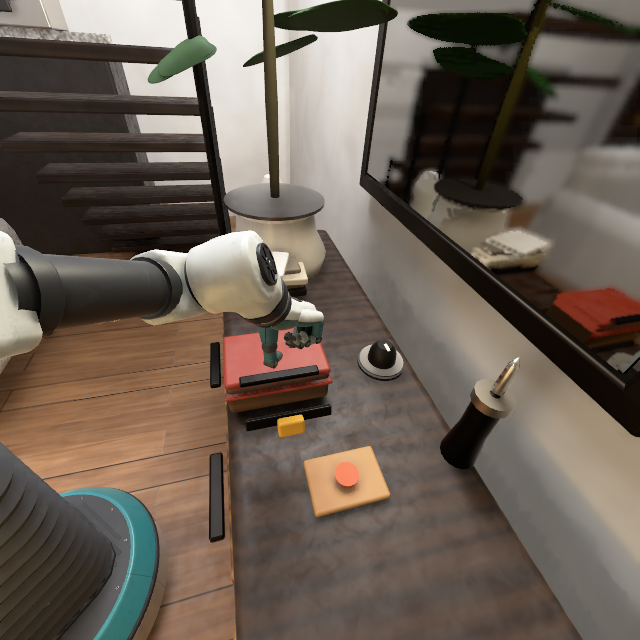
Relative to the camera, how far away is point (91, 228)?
2.520 m

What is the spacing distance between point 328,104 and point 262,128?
1259mm

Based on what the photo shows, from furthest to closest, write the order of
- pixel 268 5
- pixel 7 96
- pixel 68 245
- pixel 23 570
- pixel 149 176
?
pixel 68 245 > pixel 149 176 > pixel 7 96 > pixel 268 5 > pixel 23 570

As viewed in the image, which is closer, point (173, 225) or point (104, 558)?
point (104, 558)

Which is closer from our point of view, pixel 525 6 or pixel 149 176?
pixel 525 6

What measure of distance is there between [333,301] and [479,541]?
69.0 cm

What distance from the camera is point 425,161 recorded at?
2.893ft

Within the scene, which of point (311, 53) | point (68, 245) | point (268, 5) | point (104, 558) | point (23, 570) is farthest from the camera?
point (68, 245)

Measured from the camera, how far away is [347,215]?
167.1 cm

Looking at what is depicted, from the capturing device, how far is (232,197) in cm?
102.6

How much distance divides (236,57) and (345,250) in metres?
1.921

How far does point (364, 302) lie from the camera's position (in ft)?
3.365

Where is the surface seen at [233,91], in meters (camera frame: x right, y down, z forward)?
(-0.697, -1.841, 2.559)

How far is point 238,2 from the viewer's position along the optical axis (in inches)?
88.62

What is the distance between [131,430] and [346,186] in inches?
61.72

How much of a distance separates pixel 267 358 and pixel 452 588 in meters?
0.443

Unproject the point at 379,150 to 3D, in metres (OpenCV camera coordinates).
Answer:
(0.213, -0.607, 1.136)

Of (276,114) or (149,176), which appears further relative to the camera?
(149,176)

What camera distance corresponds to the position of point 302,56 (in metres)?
2.137

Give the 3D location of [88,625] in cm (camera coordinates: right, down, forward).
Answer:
(-57.4, 75.8, 78.8)

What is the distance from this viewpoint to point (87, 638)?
0.771 meters

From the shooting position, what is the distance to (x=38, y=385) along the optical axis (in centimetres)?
162.0

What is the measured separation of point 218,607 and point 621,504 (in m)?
1.131
